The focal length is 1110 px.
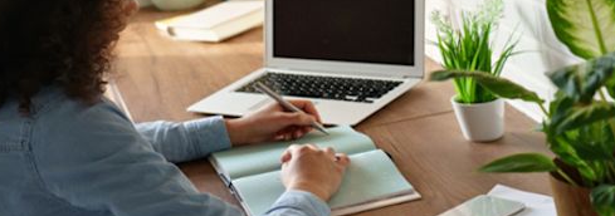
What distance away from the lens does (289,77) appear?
205cm

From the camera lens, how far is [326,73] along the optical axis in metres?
2.05

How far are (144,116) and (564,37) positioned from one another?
977 millimetres

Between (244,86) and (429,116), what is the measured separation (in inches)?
15.0

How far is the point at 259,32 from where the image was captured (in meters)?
2.44

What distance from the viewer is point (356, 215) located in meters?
1.48

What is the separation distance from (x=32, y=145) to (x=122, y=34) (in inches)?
50.6

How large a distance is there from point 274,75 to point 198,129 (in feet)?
1.24

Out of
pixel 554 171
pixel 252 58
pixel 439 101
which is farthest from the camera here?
pixel 252 58

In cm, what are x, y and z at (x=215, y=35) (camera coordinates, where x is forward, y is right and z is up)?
(238, -20, 16)

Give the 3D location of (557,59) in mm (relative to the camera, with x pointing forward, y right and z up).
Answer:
(1715, 385, 75)

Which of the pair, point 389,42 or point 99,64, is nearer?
point 99,64

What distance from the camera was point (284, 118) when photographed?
5.71ft

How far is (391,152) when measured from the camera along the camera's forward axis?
1683 millimetres

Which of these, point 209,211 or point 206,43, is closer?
point 209,211

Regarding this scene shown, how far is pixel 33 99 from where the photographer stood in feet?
4.15

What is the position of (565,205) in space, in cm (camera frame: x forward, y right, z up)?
(115, 26, -10)

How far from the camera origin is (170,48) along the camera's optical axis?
2365 mm

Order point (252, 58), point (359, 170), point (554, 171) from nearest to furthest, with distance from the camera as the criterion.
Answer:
point (554, 171)
point (359, 170)
point (252, 58)

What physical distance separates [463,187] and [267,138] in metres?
0.36

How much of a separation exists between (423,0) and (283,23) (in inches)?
12.0

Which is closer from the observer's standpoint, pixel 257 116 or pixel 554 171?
pixel 554 171

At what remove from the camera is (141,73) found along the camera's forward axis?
2195 millimetres
